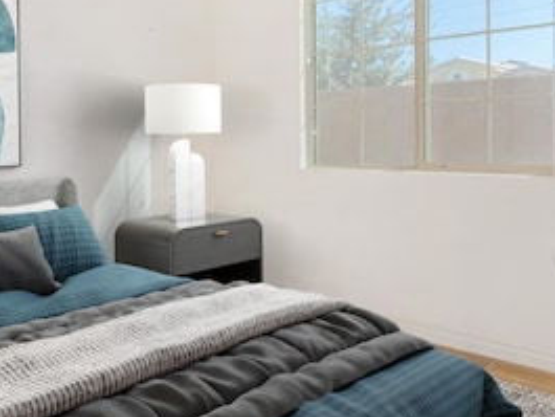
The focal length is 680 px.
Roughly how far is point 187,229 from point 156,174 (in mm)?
710

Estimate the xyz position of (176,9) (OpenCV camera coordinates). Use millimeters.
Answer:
(-645, -1285, 4283)

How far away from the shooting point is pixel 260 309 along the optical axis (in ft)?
7.55

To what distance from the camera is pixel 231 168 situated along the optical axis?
4.57 metres

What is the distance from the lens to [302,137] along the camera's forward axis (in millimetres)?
4271

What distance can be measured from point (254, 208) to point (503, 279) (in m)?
1.54

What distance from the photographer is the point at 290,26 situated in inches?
166

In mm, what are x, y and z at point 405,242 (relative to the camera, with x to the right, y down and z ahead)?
(653, 164, 3886)

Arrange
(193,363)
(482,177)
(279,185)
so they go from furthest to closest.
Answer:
(279,185), (482,177), (193,363)

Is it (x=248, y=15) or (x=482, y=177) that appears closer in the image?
(x=482, y=177)

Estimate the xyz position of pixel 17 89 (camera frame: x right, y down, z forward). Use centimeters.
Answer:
(-135, -62, 335)

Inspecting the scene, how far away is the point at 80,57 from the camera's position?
372cm

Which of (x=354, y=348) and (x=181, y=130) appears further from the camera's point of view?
(x=181, y=130)

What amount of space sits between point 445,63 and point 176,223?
5.46 ft

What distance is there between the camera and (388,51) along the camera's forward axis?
3947mm

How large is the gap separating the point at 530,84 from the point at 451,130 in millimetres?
450

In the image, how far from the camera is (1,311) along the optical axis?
2188 mm

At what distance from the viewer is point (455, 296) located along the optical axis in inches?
148

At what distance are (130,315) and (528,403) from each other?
1.77m

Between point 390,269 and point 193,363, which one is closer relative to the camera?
point 193,363

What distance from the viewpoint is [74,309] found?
7.72 feet

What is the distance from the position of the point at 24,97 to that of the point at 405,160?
82.4 inches

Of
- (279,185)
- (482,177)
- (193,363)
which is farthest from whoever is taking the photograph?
(279,185)
